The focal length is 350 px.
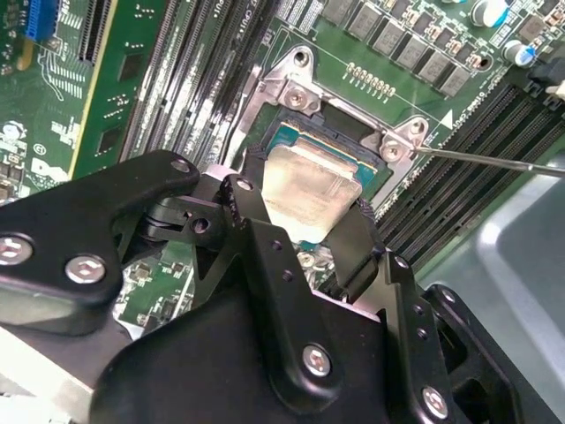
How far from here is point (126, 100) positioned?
127 mm

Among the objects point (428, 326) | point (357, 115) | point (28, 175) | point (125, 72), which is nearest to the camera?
point (428, 326)

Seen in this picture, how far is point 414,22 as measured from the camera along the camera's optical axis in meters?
0.122

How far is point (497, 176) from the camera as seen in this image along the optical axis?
15.7 centimetres

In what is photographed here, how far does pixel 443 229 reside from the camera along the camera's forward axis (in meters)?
0.174

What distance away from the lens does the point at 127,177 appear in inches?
3.48

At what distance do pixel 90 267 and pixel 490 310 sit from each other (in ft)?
0.527

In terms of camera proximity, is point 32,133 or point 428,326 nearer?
point 428,326

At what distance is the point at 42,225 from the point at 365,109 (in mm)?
118

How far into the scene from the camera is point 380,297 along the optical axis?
4.08 inches

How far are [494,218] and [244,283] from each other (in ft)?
0.476

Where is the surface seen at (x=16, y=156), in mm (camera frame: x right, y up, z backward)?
(-119, 24, -155)

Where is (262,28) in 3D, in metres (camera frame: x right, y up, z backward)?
(-0.006, 0.065, -0.124)

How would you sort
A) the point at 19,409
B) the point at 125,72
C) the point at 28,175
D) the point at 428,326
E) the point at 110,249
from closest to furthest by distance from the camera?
1. the point at 110,249
2. the point at 428,326
3. the point at 125,72
4. the point at 28,175
5. the point at 19,409

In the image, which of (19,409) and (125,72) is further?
(19,409)

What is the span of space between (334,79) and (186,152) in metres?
0.068

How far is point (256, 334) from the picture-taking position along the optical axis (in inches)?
2.72

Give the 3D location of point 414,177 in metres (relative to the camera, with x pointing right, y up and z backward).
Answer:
(0.061, 0.015, -0.159)

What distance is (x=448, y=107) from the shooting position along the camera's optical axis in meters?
0.141

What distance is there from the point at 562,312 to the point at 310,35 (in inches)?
5.49

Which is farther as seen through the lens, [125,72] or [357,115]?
[357,115]

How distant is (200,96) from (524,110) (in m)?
0.129

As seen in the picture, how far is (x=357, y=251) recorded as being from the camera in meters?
0.133
